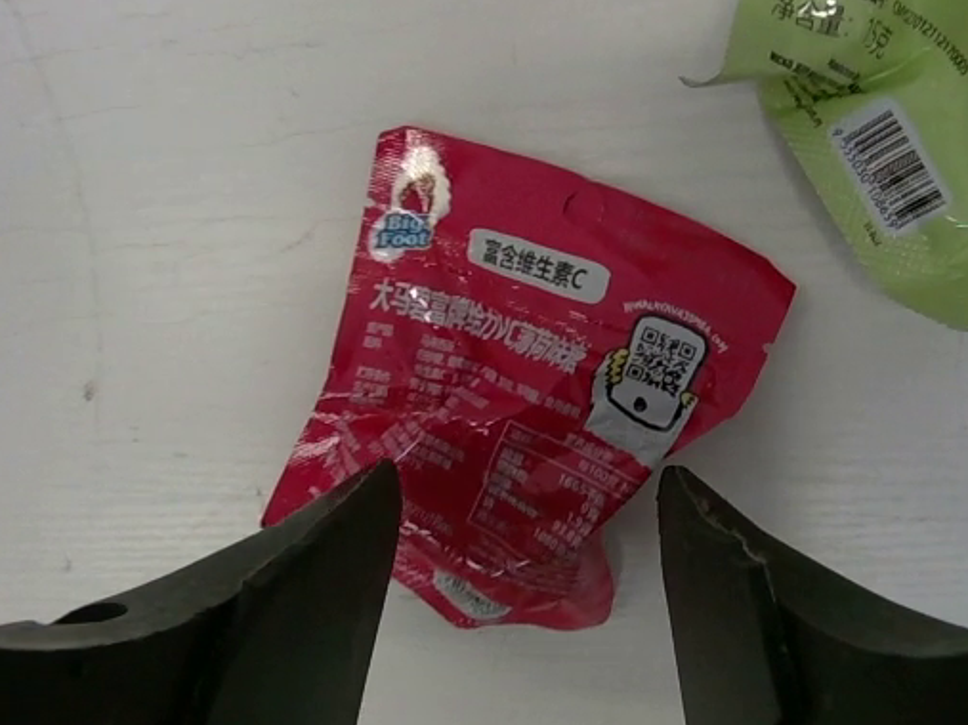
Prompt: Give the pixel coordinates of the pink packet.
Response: (x=522, y=380)

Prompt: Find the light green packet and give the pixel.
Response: (x=942, y=103)

